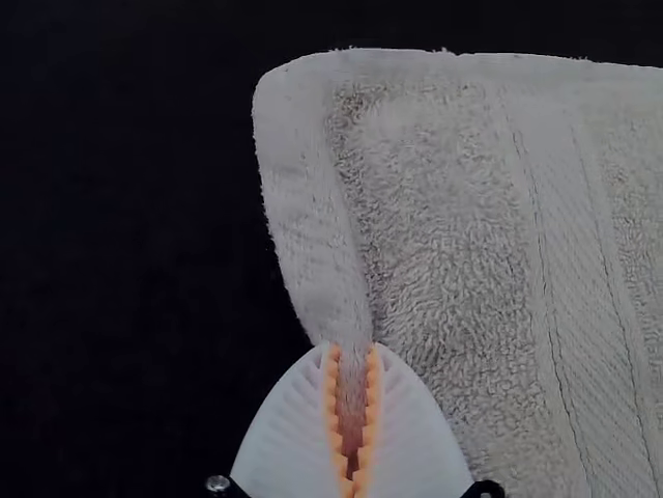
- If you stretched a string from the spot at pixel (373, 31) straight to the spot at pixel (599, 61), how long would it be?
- 2.8 inches
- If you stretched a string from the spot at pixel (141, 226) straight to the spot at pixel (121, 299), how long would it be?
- 0.8 inches
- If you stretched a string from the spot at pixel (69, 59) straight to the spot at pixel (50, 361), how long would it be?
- 4.0 inches
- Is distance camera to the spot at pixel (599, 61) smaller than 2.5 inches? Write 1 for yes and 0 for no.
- 0
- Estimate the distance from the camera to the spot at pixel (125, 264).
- 5.1 inches
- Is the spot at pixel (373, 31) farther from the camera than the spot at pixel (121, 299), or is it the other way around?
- the spot at pixel (373, 31)
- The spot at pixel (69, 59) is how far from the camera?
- 6.1 inches
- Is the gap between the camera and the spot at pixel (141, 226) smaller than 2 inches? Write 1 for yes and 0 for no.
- 0
